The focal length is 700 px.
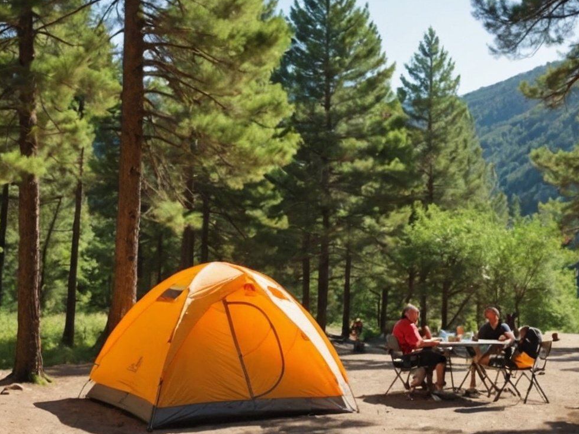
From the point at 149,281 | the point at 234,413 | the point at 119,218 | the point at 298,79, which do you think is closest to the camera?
the point at 234,413

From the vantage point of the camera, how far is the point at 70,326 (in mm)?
19498

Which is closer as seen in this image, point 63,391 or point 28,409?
point 28,409

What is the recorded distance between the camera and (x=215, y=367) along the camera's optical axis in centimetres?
843

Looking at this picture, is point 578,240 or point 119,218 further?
point 578,240

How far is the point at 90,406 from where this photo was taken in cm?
901

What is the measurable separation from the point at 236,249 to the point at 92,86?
15064 millimetres

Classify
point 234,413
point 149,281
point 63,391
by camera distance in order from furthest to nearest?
point 149,281, point 63,391, point 234,413

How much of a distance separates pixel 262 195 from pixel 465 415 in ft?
50.7

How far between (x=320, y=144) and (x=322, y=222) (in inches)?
115

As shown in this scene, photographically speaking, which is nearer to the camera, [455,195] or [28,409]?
[28,409]

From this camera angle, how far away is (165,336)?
846 centimetres

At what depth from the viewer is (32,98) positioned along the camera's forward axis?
10.3 metres

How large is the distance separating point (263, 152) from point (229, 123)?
0.85 m

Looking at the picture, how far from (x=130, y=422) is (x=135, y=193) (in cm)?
477

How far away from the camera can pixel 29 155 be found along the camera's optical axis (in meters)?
10.6

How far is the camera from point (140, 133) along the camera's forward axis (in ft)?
39.6

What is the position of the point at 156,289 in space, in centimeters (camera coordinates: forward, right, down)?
(955, -183, 99)

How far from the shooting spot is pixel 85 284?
39.0 m

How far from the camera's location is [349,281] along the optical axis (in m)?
28.2

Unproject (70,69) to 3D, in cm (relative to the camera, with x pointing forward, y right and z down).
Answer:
(1010, -319, -214)

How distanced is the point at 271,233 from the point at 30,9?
14.9 m

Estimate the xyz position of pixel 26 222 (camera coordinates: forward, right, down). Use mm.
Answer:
(10466, -4015, 74)
